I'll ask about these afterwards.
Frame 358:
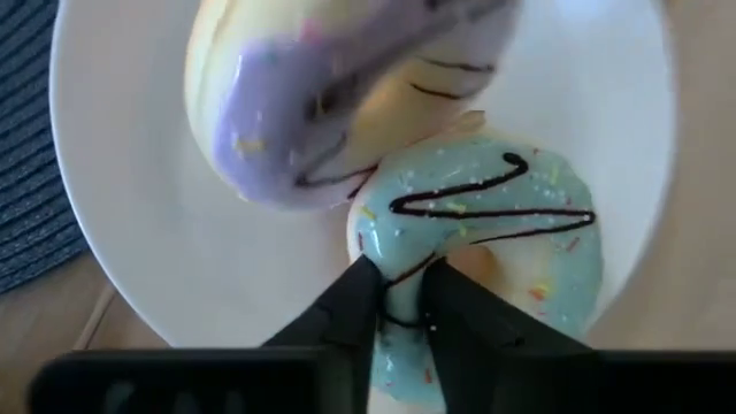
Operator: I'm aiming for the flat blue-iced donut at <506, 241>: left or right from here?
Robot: Right.
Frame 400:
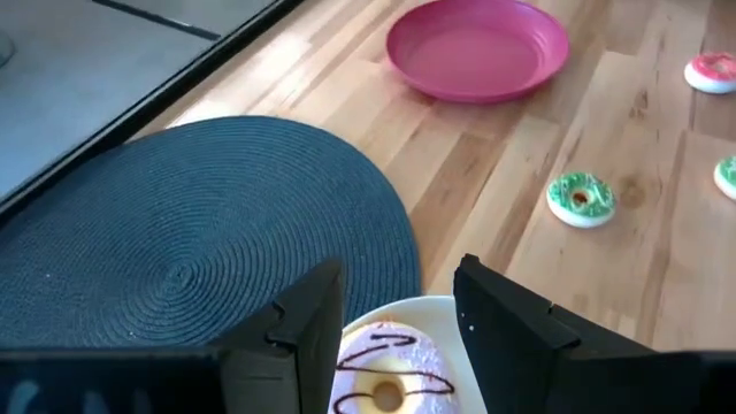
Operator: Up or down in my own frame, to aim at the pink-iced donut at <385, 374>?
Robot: Down.
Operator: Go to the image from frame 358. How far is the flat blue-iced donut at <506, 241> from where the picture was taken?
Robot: About 100 millimeters.
